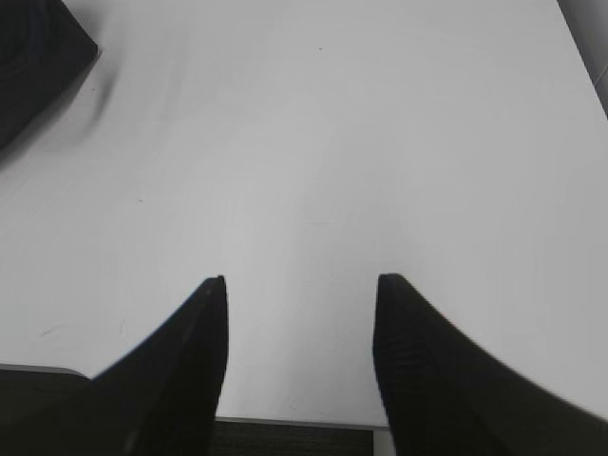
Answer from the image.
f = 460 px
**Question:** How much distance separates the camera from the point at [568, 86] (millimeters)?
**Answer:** About 466 millimeters

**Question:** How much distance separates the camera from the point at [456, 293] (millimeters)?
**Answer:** About 343 millimeters

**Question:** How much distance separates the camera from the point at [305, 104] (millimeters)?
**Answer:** About 440 millimeters

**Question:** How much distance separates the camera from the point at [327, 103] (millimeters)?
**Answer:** About 442 millimeters

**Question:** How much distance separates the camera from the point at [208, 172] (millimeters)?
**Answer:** About 396 millimeters

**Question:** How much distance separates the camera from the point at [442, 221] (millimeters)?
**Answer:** About 376 millimeters

